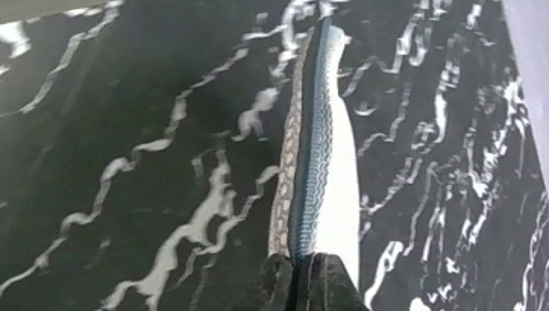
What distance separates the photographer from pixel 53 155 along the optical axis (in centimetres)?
20.2

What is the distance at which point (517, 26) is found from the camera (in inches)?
22.38

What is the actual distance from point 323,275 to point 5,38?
0.124 meters

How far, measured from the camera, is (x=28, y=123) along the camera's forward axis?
0.645 feet

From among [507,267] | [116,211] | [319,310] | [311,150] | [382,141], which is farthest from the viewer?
[507,267]

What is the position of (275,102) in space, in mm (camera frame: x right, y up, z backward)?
(1, 23, -290)

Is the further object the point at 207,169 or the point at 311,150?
the point at 207,169

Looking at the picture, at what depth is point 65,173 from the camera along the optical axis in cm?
20.5

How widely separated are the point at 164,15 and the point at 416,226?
0.218 meters

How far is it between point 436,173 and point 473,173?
2.77 inches

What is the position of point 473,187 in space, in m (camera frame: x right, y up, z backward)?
(0.148, -0.024, -0.474)

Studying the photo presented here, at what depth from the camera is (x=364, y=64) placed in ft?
1.167

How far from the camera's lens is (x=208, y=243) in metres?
0.251

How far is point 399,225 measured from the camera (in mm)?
376

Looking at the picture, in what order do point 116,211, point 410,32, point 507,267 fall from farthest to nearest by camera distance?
point 507,267 → point 410,32 → point 116,211

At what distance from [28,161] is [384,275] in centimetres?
21.8

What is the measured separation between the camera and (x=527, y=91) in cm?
60.2

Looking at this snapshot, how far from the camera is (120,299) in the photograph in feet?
0.711

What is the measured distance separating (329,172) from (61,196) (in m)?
0.086

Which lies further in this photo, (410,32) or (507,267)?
(507,267)

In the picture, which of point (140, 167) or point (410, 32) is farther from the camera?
point (410, 32)

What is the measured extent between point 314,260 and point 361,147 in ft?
0.707

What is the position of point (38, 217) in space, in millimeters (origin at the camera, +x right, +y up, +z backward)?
(-68, -18, -197)
